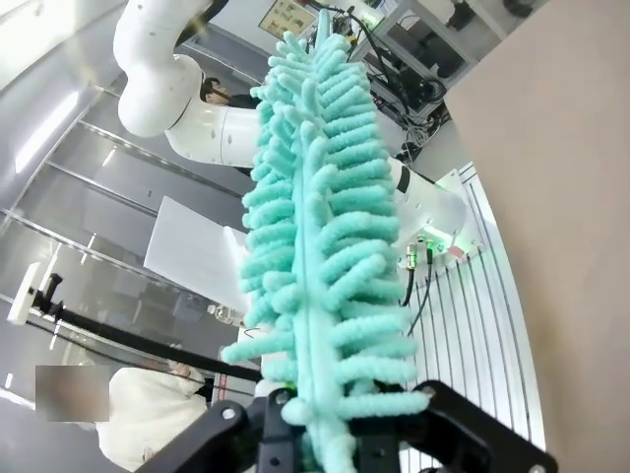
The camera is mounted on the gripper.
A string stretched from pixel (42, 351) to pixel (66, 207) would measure 1.2 meters.
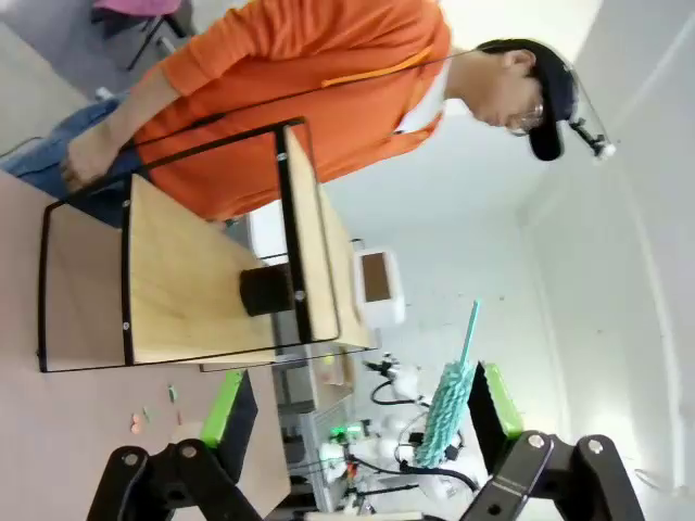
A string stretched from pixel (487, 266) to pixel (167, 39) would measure 3.4 meters.
